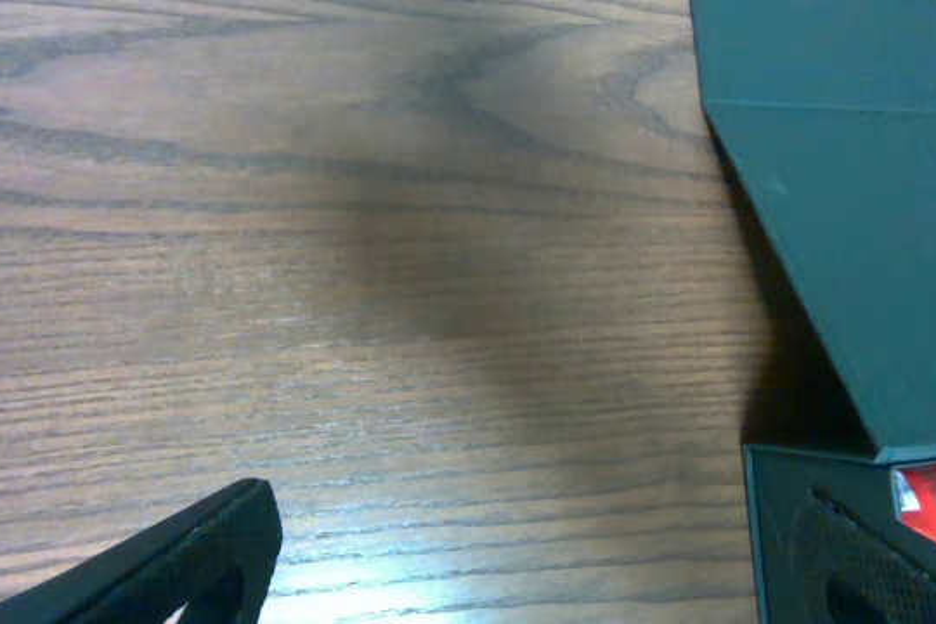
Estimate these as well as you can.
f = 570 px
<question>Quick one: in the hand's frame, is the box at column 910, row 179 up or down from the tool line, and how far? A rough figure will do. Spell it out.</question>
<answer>up by one centimetre</answer>
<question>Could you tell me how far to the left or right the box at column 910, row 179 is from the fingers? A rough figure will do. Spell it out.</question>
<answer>right by nineteen centimetres</answer>
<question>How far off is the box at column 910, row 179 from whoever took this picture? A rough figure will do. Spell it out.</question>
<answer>twenty-seven centimetres</answer>
